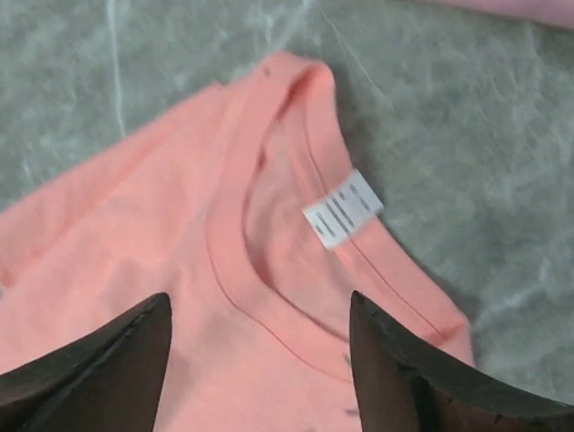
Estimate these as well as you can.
[INFO] lens-to-point (x=207, y=271) distance: 0.279 m.
[INFO] point (x=526, y=291) to point (x=207, y=271) straight line: 0.168 m.
[INFO] Euclidean distance point (x=458, y=152) to point (x=394, y=155): 0.031 m.
[INFO] depth of point (x=394, y=155): 0.253 m.
